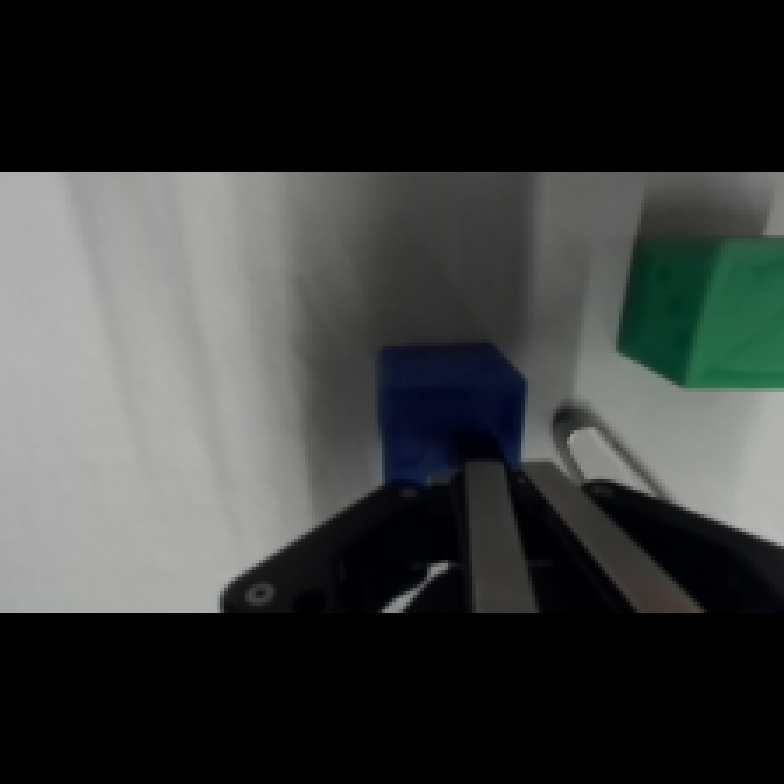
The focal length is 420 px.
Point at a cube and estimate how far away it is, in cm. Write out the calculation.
Pixel: (449, 407)
Opposite edges: (379, 414), (523, 414)
Span in pixels = 523 - 379 = 144 px
Real span: about 5.4 cm
Distance = focal length * real span / span in pixels = 420 * 5.4 / 144 = 15.8 cm
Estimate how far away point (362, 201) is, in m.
0.180
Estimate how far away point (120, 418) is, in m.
0.212
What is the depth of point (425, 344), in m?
0.202
